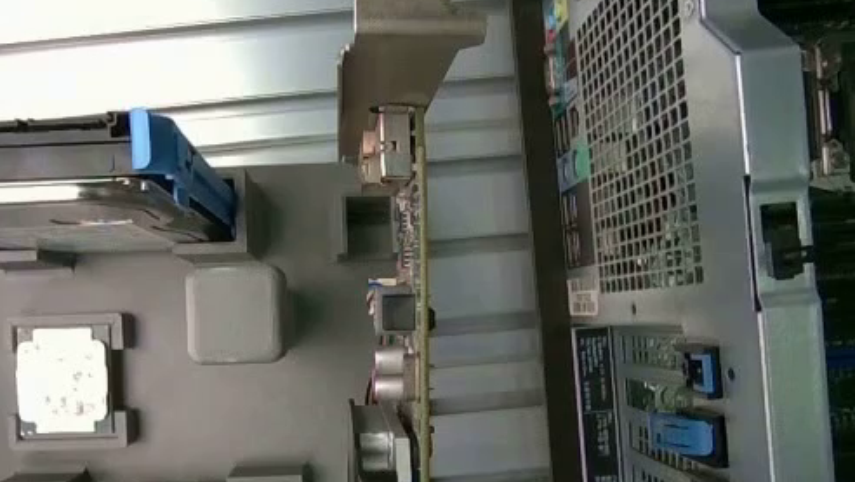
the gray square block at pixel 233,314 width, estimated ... 2.8 centimetres
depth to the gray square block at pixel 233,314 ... 20.1 centimetres
